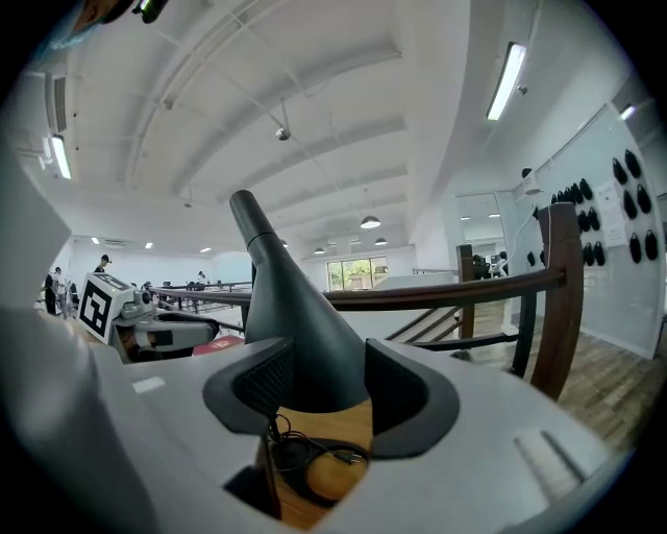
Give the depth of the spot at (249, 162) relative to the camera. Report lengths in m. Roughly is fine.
3.10 m
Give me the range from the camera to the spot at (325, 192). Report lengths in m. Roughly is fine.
4.64 m
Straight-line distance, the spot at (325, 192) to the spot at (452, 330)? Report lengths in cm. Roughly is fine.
459 cm
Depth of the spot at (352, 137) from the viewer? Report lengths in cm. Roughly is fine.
273 cm
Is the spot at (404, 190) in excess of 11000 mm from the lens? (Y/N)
N
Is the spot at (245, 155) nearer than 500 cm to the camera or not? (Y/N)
Y
